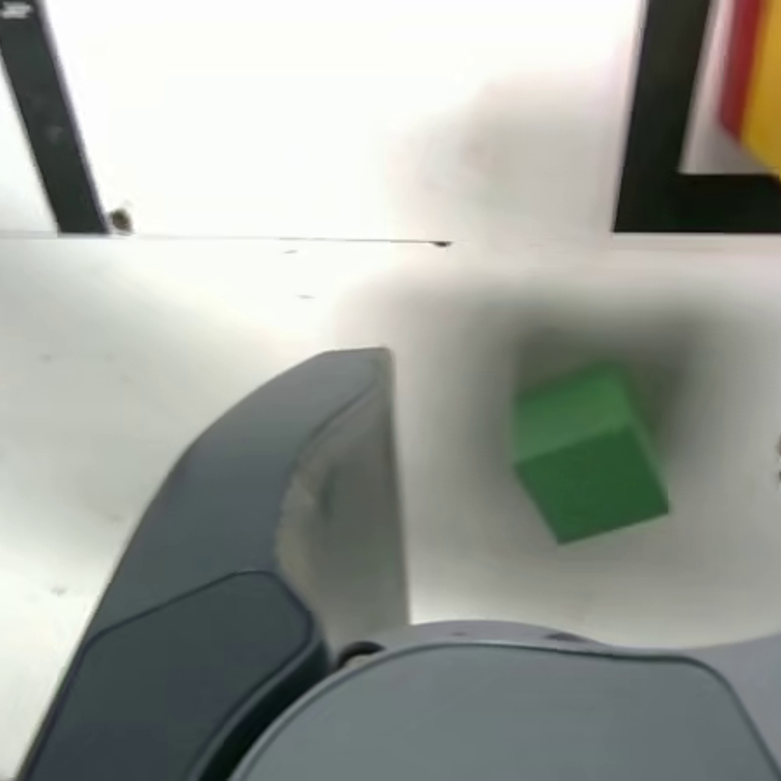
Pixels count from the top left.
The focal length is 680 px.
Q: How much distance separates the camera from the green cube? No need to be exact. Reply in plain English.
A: Looks like 21 centimetres.
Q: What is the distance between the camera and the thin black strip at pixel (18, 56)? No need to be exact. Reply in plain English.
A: Close to 21 centimetres.
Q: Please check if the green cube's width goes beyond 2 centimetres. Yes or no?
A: yes
